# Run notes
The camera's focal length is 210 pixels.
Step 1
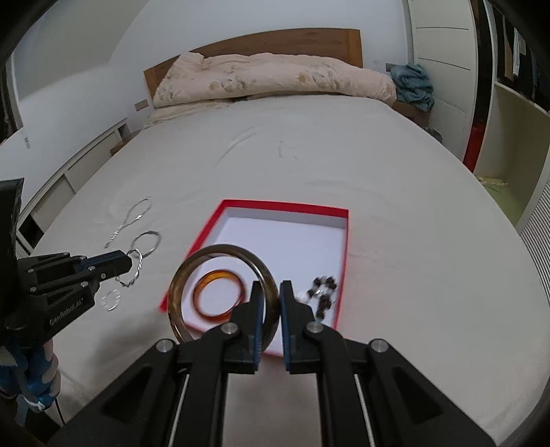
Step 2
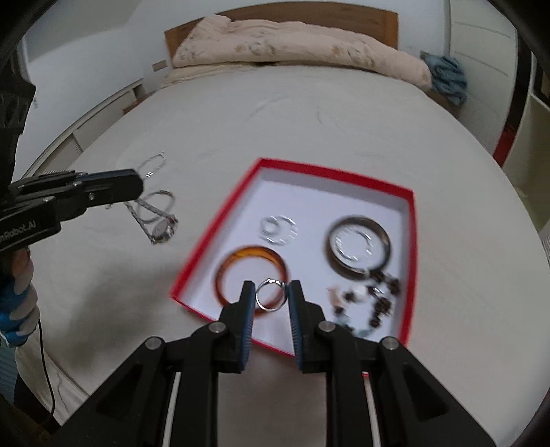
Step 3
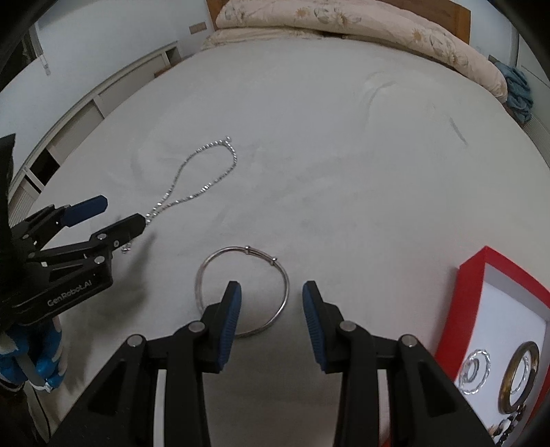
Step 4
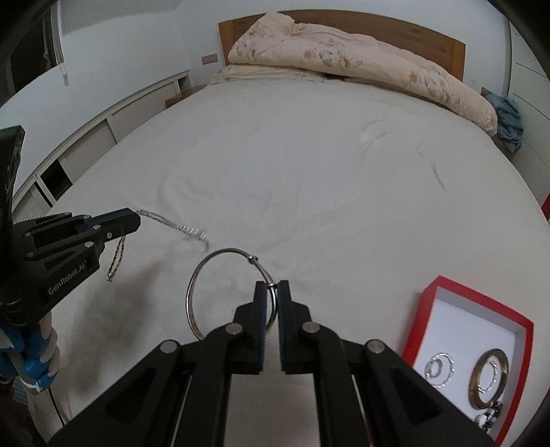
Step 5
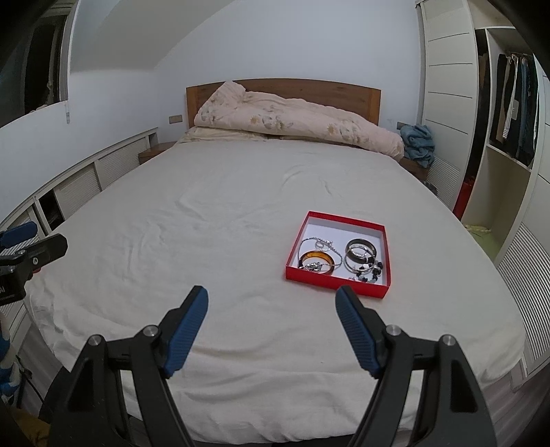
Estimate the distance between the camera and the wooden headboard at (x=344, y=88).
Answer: 146.0 cm.
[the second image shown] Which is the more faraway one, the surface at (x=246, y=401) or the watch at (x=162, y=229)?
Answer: The watch at (x=162, y=229).
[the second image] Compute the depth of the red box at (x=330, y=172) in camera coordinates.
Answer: 24.4 cm.
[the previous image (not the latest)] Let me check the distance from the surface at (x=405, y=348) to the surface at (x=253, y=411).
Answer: 15.3 cm.
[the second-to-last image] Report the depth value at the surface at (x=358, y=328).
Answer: 17.8 cm.
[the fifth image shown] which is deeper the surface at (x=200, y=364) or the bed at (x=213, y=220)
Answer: The bed at (x=213, y=220).
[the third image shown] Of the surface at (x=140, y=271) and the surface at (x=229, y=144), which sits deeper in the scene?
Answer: The surface at (x=229, y=144).
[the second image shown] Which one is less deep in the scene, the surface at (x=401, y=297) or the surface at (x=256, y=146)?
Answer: The surface at (x=401, y=297).
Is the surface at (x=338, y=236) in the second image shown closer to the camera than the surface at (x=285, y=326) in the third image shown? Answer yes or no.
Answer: No.
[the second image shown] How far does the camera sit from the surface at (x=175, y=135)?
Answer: 46.2 cm.
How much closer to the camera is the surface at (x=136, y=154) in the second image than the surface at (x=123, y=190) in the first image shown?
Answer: 11.5 cm.
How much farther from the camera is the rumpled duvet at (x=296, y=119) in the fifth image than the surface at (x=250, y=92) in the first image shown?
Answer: 25.9 cm.
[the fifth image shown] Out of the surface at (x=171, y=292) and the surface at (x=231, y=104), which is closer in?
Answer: The surface at (x=171, y=292).
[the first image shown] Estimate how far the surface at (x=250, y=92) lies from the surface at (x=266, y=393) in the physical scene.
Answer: 136.9 cm.
